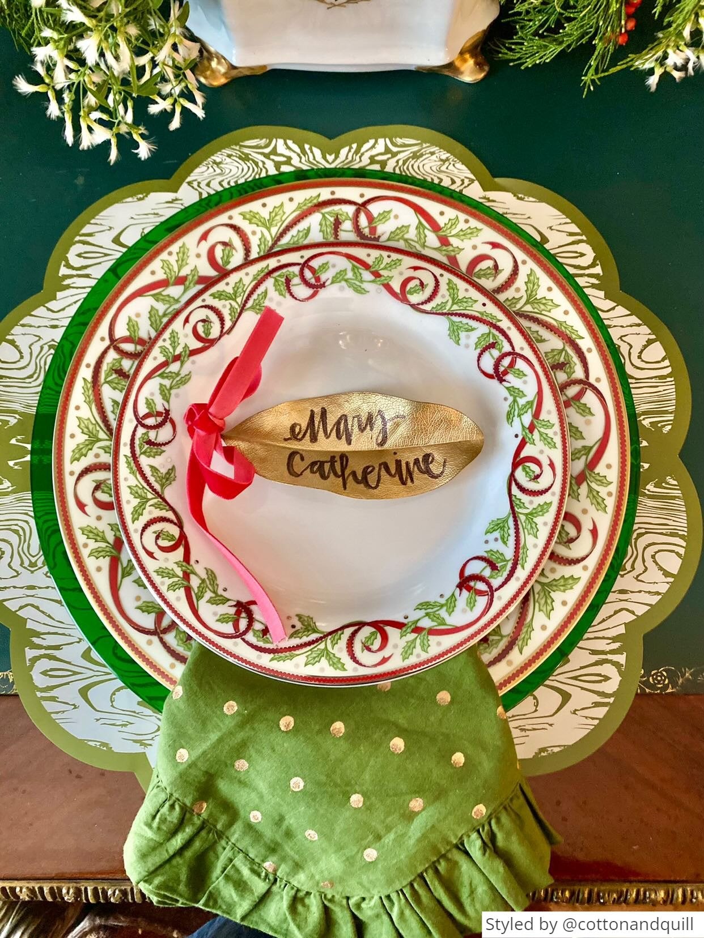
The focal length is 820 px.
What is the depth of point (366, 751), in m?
0.40
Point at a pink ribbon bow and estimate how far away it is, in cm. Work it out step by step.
Position in the image: (241, 467)
Edges: (267, 307), (272, 639)
Size in pixels = √((272 − 267)² + (639 − 307)²) = 332 px
Physical size ≈ 16.0 cm
Distance from the camera = focal length × physical size / size in pixels = 820 × 16.0 / 332 = 39.5 cm
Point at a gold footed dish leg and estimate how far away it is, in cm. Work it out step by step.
Position in the image: (220, 68)
Edges: (197, 65), (266, 71)
Size in pixels = √((266 − 197)² + (71 − 65)²) = 69 px
Physical size ≈ 3.4 cm
Distance from the camera = focal length × physical size / size in pixels = 820 × 3.4 / 69 = 40.4 cm
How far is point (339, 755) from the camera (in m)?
0.40
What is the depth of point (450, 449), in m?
0.41
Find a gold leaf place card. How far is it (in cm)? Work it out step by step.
Position in the image: (360, 444)
Edges: (223, 440), (482, 446)
Size in pixels = √((482 − 223)² + (446 − 440)²) = 259 px
Physical size ≈ 12.9 cm
Distance from the camera = focal length × physical size / size in pixels = 820 × 12.9 / 259 = 40.8 cm
